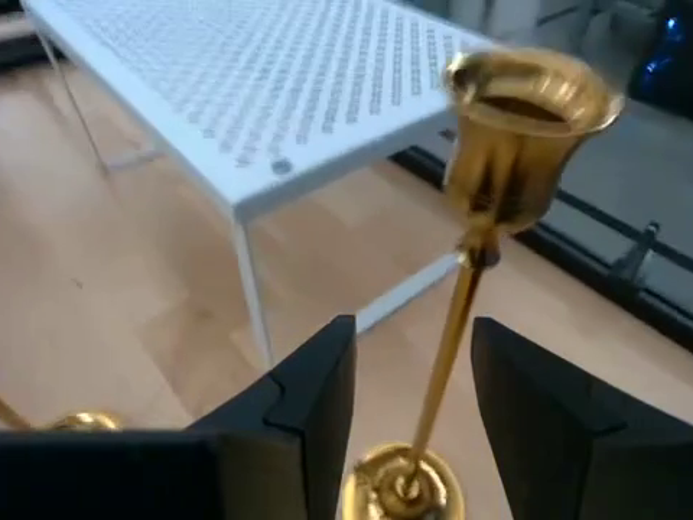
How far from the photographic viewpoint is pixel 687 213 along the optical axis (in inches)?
64.27

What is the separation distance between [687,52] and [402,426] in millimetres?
2507

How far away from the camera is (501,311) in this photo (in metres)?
0.347

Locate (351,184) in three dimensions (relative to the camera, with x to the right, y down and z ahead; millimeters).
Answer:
(6, -74, 456)

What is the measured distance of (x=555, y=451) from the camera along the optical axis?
0.217ft

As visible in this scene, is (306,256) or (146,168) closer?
(306,256)

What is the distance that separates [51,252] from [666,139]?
2368 mm

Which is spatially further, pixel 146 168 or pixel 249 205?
pixel 146 168

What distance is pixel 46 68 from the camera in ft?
2.050

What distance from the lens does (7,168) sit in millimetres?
471

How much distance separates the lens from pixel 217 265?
1.252 ft

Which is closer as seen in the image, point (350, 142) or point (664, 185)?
point (350, 142)

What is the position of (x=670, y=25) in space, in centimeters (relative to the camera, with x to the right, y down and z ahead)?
(146.1, -105.8, 200.0)

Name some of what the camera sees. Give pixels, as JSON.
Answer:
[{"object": "thin stem", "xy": [448, 360]}]

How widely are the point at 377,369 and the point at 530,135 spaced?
0.797ft

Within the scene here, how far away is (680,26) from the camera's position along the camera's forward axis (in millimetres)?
1975

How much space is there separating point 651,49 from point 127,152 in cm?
248.4

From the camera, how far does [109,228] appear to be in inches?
16.15
